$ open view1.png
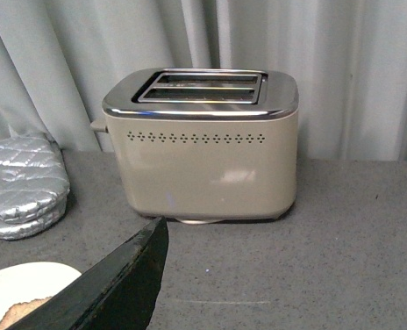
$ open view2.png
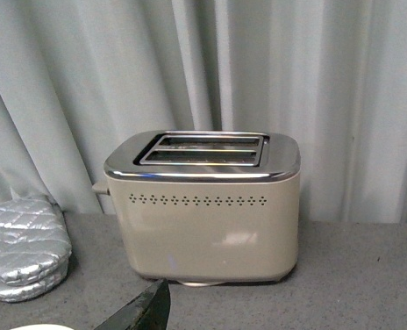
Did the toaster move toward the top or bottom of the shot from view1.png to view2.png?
bottom
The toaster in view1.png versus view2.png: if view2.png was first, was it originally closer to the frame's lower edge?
yes
